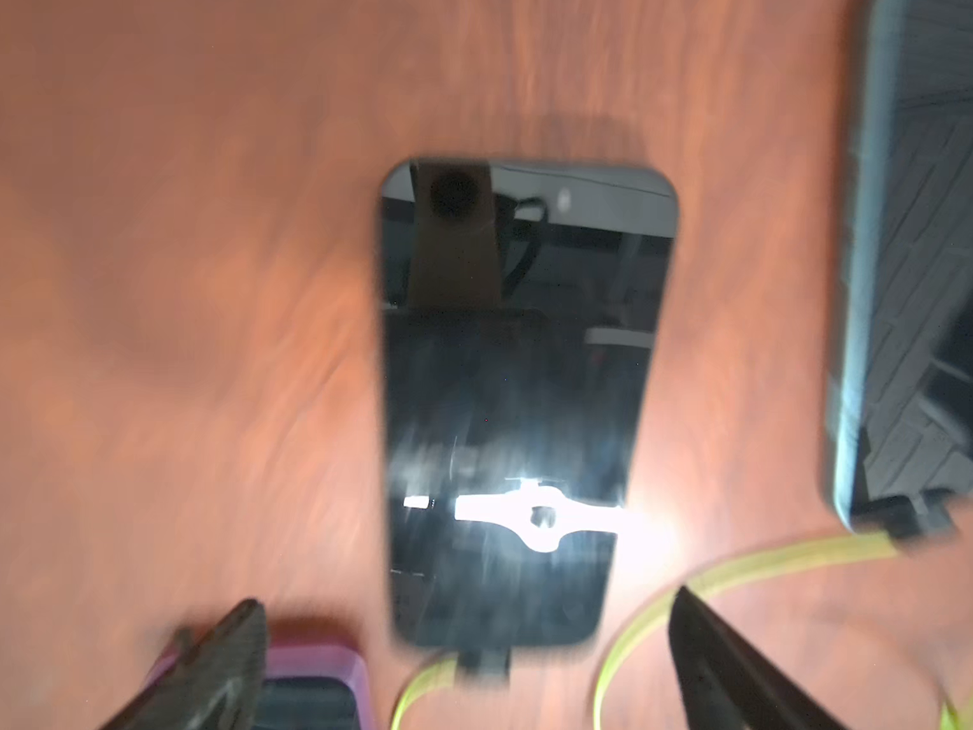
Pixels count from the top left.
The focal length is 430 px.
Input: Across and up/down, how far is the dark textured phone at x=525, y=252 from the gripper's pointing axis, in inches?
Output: Move 0.6 in right and 2.4 in up.
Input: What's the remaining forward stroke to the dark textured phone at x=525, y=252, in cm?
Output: Roughly 5.5 cm ahead of the tips.
